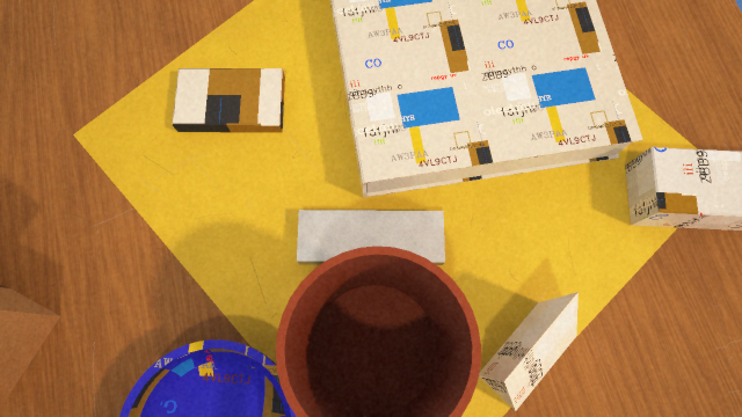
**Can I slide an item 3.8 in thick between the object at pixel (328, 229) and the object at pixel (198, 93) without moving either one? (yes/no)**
No.

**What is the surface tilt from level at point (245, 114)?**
0 deg.

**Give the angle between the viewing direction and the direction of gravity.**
16 deg.

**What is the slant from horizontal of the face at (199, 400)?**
0 deg.

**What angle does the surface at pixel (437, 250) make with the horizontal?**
0 deg.

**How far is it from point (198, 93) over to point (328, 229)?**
4.3 in.

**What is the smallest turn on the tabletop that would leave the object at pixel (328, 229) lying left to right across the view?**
0 deg.

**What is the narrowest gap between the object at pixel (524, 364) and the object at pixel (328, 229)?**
2.0 in.

